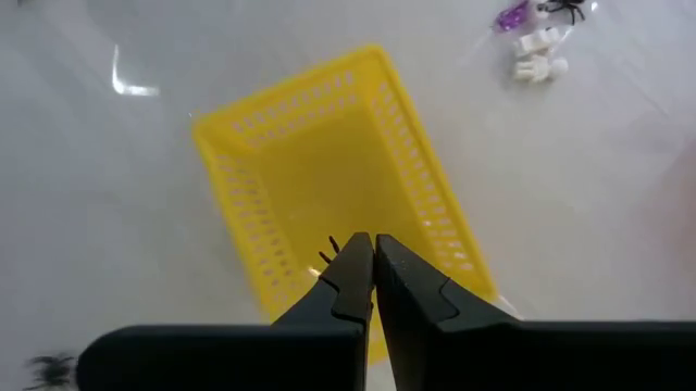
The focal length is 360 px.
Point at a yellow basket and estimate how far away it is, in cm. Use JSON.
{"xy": [322, 163], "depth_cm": 23.8}
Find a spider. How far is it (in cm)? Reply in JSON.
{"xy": [51, 373], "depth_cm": 22.8}
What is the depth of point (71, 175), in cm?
23.8
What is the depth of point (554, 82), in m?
0.25
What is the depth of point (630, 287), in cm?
23.7
